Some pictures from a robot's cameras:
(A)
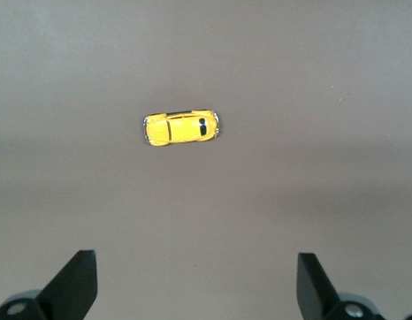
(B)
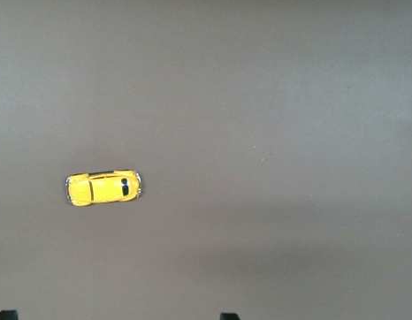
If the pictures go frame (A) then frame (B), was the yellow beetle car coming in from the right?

yes

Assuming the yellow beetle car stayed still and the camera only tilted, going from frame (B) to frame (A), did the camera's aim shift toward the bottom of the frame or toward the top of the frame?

toward the bottom of the frame

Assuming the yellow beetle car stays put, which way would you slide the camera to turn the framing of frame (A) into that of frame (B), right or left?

right

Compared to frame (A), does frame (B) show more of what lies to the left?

no

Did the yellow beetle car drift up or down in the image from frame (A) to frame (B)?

down

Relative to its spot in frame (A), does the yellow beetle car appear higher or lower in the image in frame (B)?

lower

